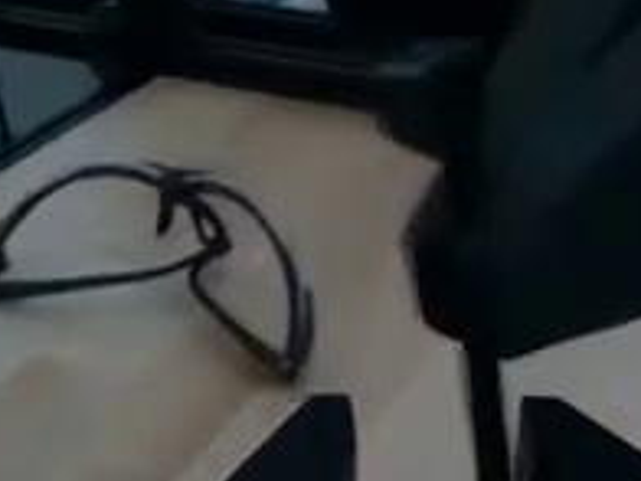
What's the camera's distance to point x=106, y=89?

about 0.595 m

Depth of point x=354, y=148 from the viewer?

about 0.511 m

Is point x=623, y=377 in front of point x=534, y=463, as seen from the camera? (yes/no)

no

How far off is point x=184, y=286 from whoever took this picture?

about 0.417 m

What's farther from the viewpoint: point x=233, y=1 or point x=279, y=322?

point x=233, y=1

